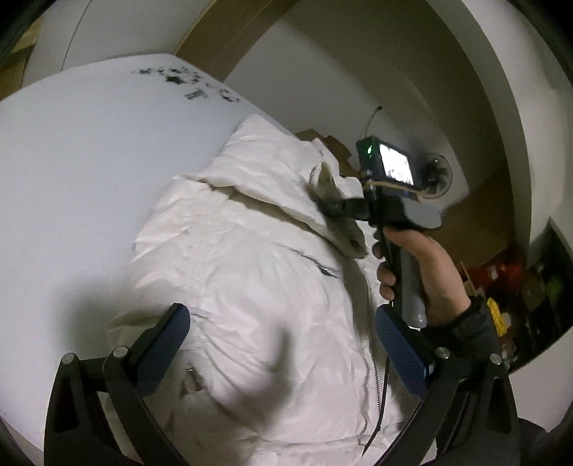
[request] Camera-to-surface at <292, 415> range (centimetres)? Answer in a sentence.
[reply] I'd say 14cm.
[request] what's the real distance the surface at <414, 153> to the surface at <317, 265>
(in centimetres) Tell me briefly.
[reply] 219cm or so.
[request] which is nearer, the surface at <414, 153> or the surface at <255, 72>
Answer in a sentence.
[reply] It looks like the surface at <255, 72> is nearer.
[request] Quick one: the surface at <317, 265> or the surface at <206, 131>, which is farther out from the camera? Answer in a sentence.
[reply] The surface at <206, 131> is more distant.
